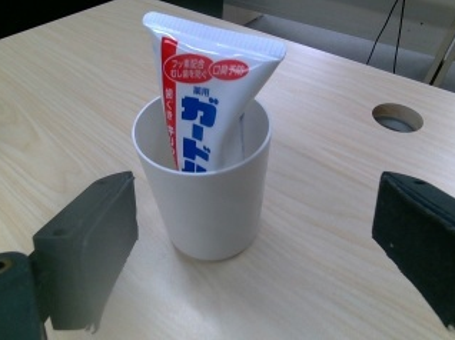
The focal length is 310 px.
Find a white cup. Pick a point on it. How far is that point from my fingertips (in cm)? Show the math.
Where the fingertips would meet: pixel (251, 186), depth ~ 11.2 cm
White cup: pixel (209, 200), depth ~ 15.9 cm
Ahead = object depth - fingertip depth = 15.9 - 11.2 = 4.7 cm
Right of the fingertips ~ -1.8 cm
Down from the fingertips ~ 1.0 cm
Distance = sqrt(ahead**2 + right**2 + down**2) = sqrt(4.7**2 + (-1.8)**2 + 1.0**2) = 5.1 cm
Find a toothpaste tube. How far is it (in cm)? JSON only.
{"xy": [218, 63], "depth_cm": 12.1}
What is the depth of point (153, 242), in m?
0.229
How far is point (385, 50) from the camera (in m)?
1.311
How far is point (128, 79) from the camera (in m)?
0.391
